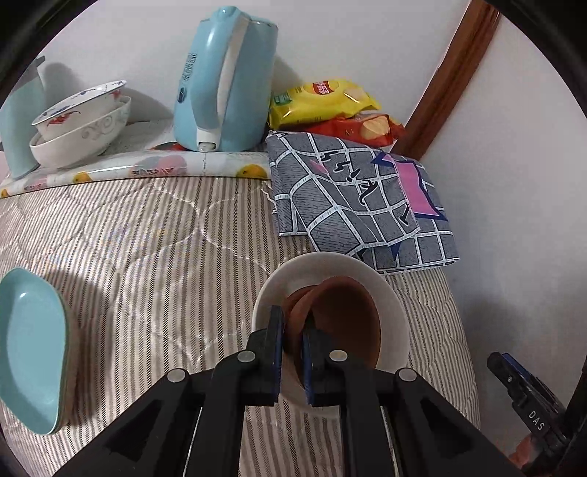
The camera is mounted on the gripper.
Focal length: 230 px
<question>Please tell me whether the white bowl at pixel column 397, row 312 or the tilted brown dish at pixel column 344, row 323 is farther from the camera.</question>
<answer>white bowl</answer>
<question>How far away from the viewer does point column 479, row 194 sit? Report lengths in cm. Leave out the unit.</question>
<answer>31.3</answer>
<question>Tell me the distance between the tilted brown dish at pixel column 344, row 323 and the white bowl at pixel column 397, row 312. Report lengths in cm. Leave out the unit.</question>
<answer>6.9</answer>
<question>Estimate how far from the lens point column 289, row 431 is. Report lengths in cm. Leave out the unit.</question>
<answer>14.1</answer>
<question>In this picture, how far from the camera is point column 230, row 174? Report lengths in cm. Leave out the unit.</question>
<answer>26.0</answer>
